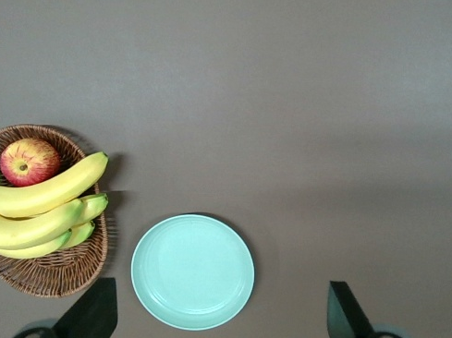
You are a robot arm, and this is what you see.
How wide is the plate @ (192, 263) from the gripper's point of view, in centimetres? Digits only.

19.8

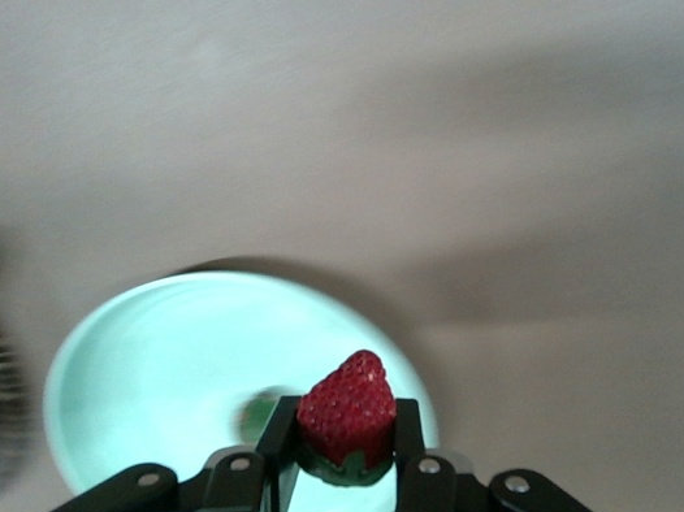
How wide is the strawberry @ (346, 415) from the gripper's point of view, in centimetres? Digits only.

2.8

